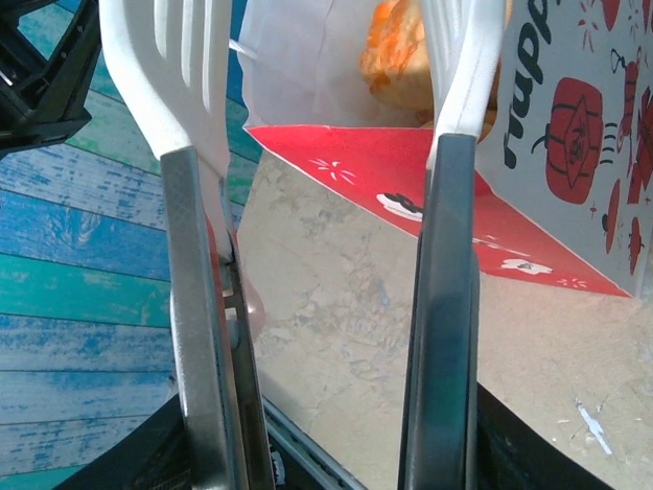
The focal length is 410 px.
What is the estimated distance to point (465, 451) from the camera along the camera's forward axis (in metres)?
0.063

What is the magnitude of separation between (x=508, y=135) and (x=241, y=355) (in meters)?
0.096

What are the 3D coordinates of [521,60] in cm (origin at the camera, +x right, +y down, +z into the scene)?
(5.7, -5.4, 11.9)

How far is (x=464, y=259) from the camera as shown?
6.7cm

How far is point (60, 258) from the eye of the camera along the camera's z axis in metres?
0.572

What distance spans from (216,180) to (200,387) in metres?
0.038

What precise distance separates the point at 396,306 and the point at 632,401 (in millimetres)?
204

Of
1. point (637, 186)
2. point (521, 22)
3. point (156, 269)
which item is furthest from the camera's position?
point (156, 269)

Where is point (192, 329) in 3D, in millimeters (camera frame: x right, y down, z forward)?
(-22, 14, 68)

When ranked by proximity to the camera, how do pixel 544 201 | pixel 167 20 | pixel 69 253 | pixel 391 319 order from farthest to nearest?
pixel 69 253 → pixel 391 319 → pixel 544 201 → pixel 167 20

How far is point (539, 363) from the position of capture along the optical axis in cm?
31.6

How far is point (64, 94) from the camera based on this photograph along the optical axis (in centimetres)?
20.6

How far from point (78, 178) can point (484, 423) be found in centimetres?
63.3

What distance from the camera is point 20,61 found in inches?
7.64

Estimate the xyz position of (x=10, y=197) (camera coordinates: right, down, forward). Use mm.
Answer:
(-406, -60, 519)

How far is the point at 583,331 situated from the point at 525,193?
0.738ft

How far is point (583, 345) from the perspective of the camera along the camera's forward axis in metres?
0.298

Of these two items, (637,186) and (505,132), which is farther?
(637,186)

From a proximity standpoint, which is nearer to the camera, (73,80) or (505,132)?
(505,132)

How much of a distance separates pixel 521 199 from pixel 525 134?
0.79 inches

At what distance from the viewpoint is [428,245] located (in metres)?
0.069

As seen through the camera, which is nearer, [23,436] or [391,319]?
[391,319]

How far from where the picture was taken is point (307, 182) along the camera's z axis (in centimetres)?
57.1
